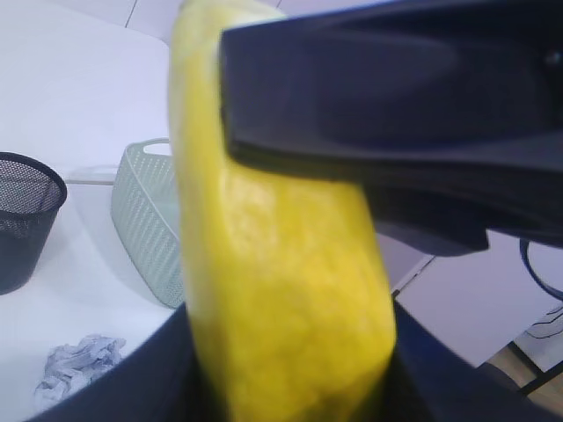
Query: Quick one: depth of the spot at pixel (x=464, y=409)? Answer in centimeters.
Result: Roughly 6.4 centimeters from the viewpoint.
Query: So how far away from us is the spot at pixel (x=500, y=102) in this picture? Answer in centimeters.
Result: Estimated at 6.9 centimeters.
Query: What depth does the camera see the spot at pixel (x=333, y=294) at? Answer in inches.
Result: The depth is 2.9 inches.
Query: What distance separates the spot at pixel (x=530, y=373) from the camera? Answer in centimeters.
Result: It's roughly 227.0 centimeters from the lens.
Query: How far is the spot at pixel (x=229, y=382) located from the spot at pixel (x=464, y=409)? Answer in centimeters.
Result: It's about 3.7 centimeters.
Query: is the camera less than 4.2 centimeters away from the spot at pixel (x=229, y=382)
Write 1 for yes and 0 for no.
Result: 0
